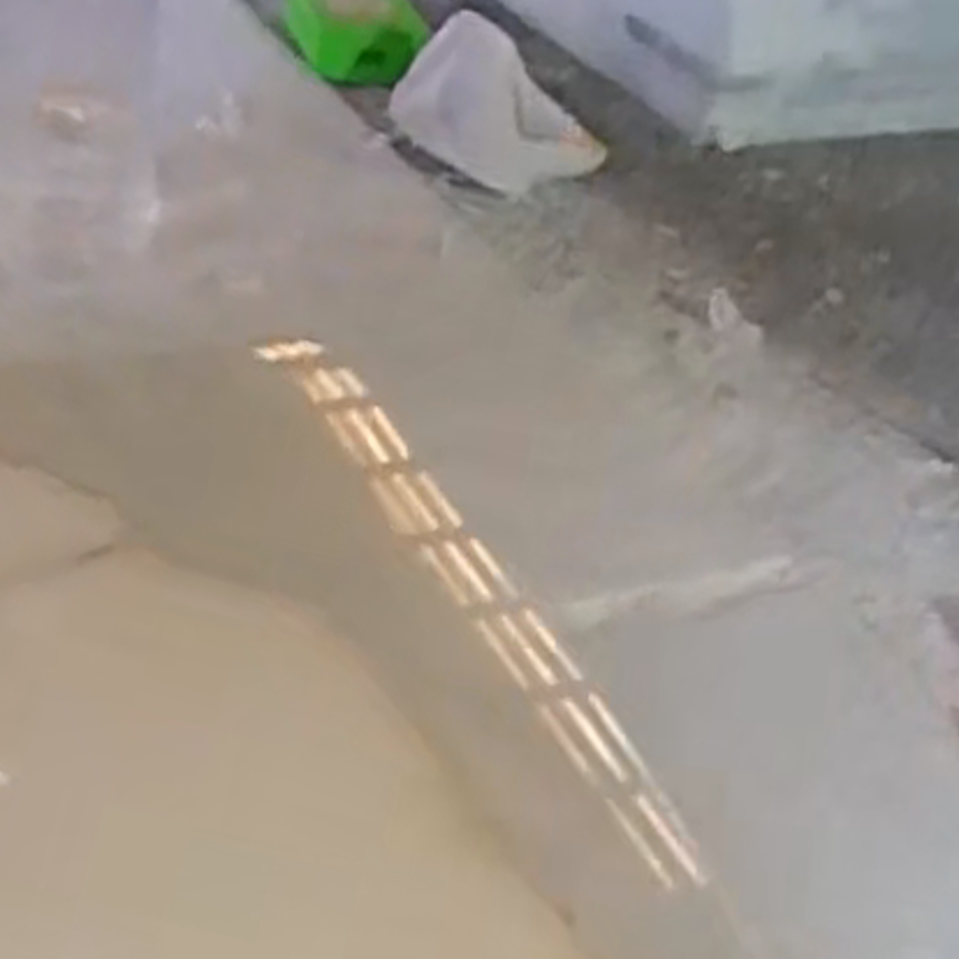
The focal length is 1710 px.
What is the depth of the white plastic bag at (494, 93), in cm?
81.0
